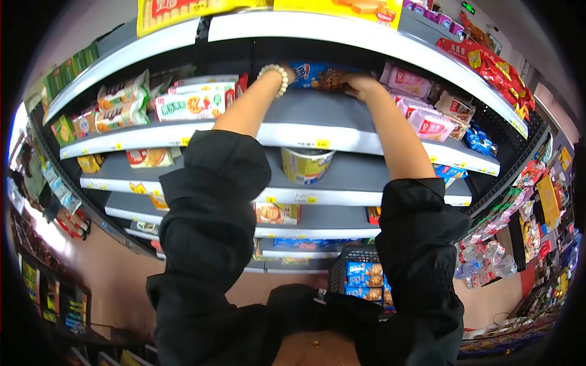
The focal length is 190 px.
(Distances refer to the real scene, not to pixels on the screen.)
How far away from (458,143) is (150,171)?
977 millimetres

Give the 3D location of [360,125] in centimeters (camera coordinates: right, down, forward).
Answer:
(12.5, -12.1, 35.1)

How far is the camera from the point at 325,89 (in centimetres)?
44.2

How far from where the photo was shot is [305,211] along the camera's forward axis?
2.239 feet

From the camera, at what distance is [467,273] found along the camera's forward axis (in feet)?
4.09

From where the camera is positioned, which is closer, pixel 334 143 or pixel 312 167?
pixel 334 143

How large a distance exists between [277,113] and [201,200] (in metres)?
0.25

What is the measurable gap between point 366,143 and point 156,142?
0.45m

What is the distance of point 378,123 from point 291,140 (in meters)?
0.16

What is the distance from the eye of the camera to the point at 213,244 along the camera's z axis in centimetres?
15.7

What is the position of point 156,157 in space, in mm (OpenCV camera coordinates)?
(-451, -92, 475)

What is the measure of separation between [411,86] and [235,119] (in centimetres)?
42.8

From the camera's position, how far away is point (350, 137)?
1.140 ft

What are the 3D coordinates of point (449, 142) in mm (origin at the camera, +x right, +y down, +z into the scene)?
(416, -120, 384)

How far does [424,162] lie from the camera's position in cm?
22.5

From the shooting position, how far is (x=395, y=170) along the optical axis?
10.39 inches

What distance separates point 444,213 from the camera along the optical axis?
0.536ft

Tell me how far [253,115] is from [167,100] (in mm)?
224

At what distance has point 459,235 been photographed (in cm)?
16.1
